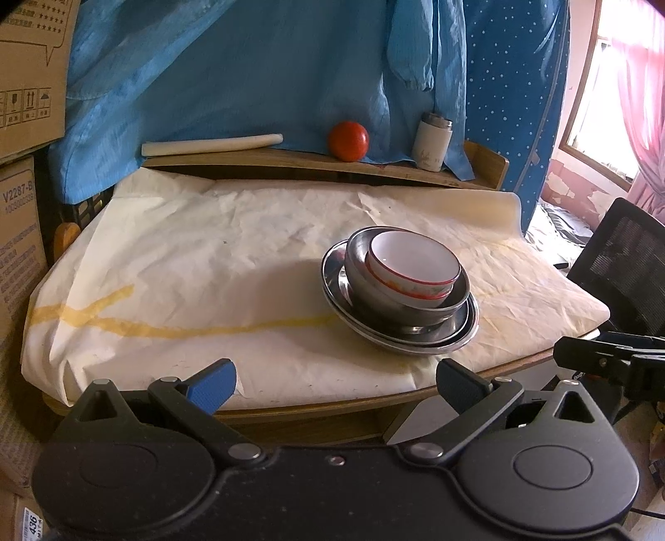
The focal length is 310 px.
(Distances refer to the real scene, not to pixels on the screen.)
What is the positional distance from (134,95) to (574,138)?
345.2 centimetres

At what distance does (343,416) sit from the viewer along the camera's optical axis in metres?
0.247

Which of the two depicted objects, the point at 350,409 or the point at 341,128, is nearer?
the point at 350,409

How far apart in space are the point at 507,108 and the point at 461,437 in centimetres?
77.5

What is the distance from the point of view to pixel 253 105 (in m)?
0.445

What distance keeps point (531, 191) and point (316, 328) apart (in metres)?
0.721

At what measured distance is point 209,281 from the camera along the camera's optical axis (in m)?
0.301

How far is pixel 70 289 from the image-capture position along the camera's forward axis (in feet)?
0.669

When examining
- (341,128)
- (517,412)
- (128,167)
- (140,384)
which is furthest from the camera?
(341,128)

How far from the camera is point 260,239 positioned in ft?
1.265

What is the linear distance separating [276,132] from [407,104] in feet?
0.864

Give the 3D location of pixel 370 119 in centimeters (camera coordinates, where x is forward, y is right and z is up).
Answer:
(50.6, 6.1, 30.7)

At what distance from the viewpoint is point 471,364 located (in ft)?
0.895

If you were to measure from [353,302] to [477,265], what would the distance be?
25.5 centimetres

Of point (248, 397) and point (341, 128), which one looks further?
point (341, 128)

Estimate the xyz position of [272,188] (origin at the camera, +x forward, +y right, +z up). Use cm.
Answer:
(49.8, -11.0, 16.6)

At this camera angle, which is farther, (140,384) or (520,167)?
(520,167)

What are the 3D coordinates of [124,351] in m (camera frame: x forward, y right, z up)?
(0.204, -0.173, -0.052)

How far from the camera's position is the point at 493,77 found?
51.1 centimetres

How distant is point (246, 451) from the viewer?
5.8 centimetres

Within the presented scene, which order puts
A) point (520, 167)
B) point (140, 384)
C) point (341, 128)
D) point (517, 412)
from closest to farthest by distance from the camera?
point (517, 412) → point (140, 384) → point (341, 128) → point (520, 167)

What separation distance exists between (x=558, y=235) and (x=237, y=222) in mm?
2169

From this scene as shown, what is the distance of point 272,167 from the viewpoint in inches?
19.67
